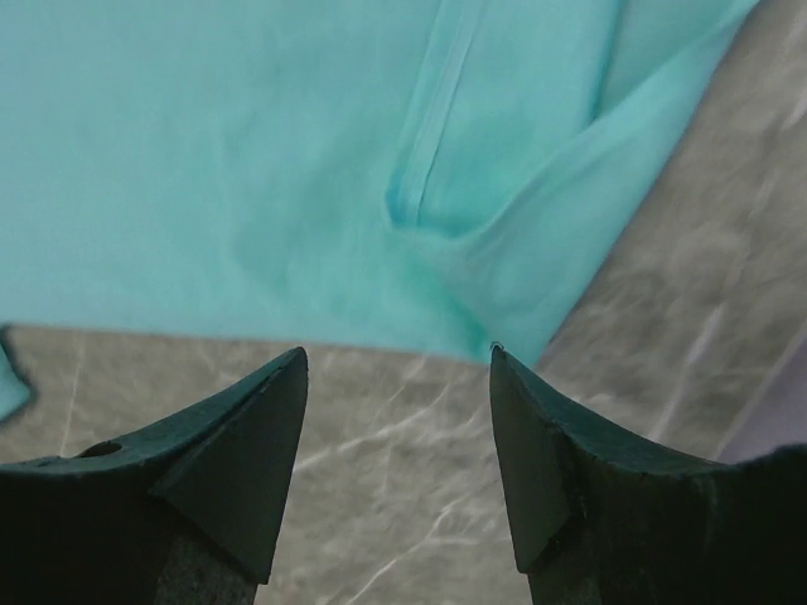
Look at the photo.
From the viewpoint of this photo, the cloth near column 412, row 175 is twenty-two centimetres away.
